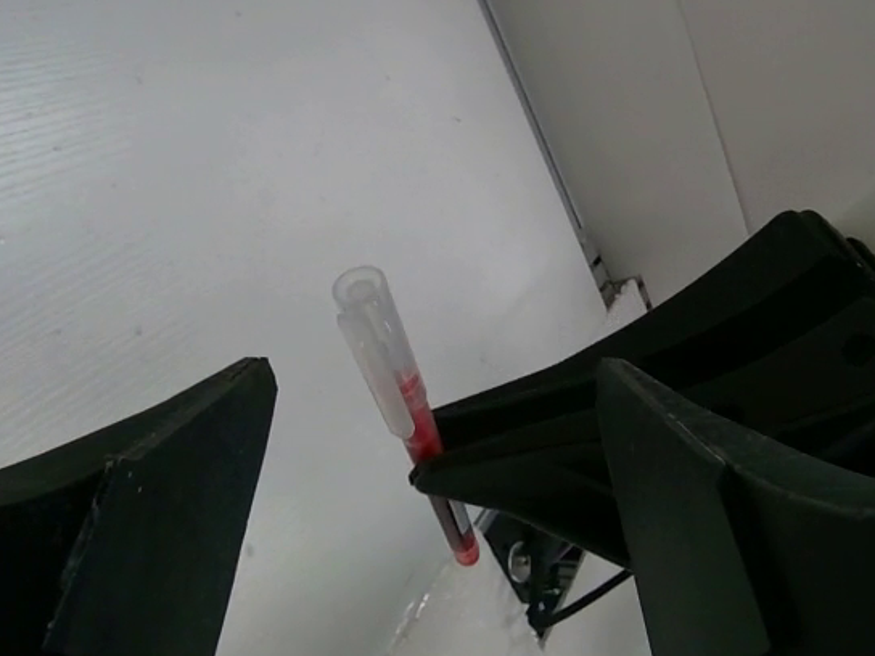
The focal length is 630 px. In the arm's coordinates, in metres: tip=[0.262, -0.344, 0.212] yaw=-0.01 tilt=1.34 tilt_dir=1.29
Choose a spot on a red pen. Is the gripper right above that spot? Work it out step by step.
Red pen: at (386, 369)
Spot straight below the gripper: (96, 436)
Gap right in the picture ≈ -0.014 m, after correcting for the viewing angle (in raw pixels, the point is right of the landing spot)
Gap up in the picture ≈ -0.001 m
Picture right, in the arm's axes = (cos(yaw), sin(yaw)) = (cos(-0.01), sin(-0.01)) = (1.000, -0.010)
Picture up, in the arm's axes = (-sin(yaw), cos(yaw)) = (0.010, 1.000)
Move = gap right × picture right + gap up × picture up = -0.014 × (1.000, -0.010) + (-0.001) × (0.010, 1.000) = (-0.014, -0.001) m
Goal = tip + move = (0.262, -0.344) + (-0.014, -0.001) = (0.248, -0.345) m
Distance to move = √((-0.014)² + (-0.001)²) = 0.014 m
Lined up (within 0.02 m)? 0.014 < 0.02, so yes
